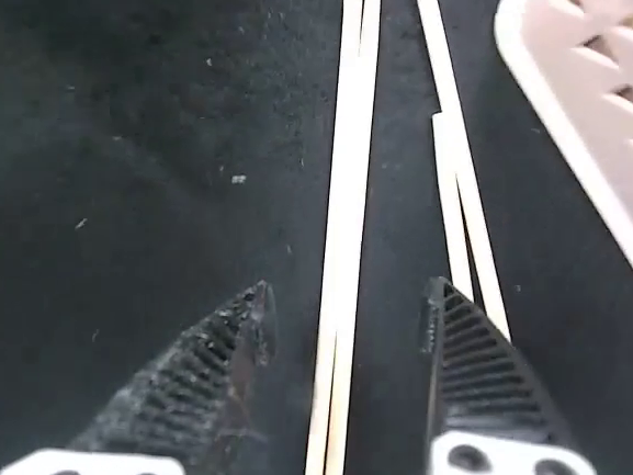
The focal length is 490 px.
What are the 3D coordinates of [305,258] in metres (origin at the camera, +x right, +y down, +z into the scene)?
(-0.004, 0.007, 0.160)

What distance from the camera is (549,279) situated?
0.168 meters

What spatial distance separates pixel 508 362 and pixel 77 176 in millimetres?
132

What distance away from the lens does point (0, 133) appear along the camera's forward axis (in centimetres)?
15.3

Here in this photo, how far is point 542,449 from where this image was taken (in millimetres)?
76

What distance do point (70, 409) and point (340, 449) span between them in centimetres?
8.6

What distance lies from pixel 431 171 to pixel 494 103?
3.1 centimetres

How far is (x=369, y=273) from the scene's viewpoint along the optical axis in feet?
0.533

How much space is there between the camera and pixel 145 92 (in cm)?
15.6

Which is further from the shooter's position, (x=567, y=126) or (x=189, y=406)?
(x=567, y=126)

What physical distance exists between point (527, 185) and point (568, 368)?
0.214 ft

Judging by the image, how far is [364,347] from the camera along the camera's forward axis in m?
0.163

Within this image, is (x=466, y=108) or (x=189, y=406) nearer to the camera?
(x=189, y=406)

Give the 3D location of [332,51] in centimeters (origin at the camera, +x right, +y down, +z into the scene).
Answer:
(0.5, -6.0, 16.0)

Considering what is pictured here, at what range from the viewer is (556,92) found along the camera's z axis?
163 mm

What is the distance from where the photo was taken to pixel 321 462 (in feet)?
0.534

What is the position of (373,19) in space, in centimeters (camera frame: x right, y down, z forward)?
(1.8, -7.0, 16.0)

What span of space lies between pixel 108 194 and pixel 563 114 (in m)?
0.151

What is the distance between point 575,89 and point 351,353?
11.1cm

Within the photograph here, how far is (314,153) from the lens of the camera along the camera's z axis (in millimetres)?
160

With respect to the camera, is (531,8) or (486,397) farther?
(531,8)
